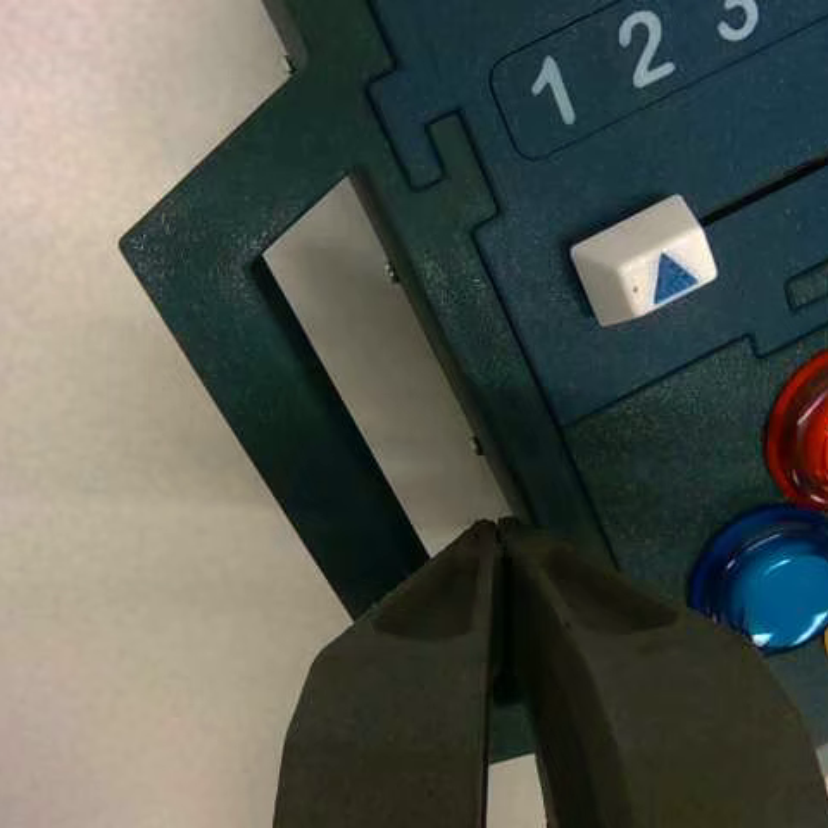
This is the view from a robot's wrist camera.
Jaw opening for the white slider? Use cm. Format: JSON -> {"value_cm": 1.9}
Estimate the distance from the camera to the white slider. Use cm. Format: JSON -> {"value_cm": 10.7}
